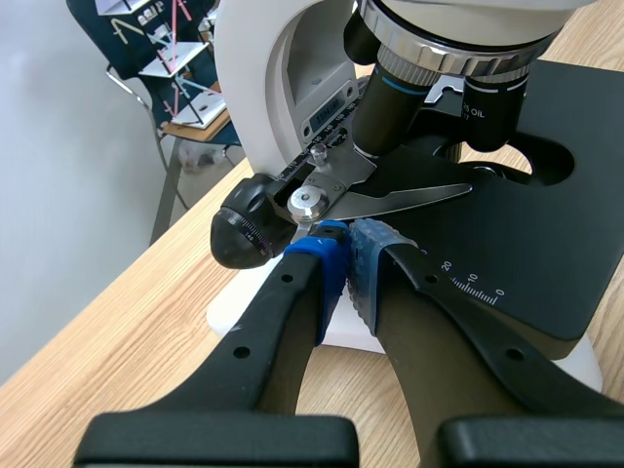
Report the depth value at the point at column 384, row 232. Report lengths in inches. 4.5 in
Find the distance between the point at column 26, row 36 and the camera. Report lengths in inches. 39.6 in
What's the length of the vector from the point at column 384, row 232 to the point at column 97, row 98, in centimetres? 140.3 cm
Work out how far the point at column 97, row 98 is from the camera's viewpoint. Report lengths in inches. 48.3 in
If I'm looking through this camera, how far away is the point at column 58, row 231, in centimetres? 108.6 cm
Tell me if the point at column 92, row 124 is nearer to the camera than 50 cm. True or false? false
